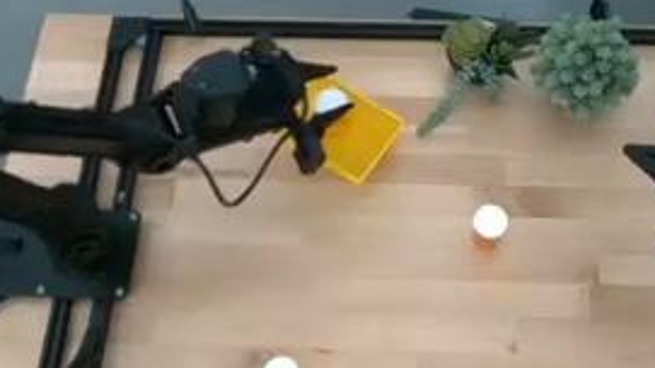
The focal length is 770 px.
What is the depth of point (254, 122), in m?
0.91
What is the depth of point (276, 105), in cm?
89.3
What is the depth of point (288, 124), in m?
0.95
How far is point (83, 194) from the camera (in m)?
0.94
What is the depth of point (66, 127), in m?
0.77
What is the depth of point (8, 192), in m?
0.82
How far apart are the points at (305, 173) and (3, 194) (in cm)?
32.9
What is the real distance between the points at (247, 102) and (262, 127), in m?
0.03
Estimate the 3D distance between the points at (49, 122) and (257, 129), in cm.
23.6
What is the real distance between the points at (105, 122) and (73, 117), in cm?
3.5
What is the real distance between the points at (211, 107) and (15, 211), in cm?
24.1
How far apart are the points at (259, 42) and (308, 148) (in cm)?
14.9
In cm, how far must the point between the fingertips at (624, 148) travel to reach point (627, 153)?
0.9
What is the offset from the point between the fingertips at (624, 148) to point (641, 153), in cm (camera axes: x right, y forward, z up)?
1.8, -0.4, -0.6
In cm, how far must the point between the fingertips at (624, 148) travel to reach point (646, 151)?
2.5
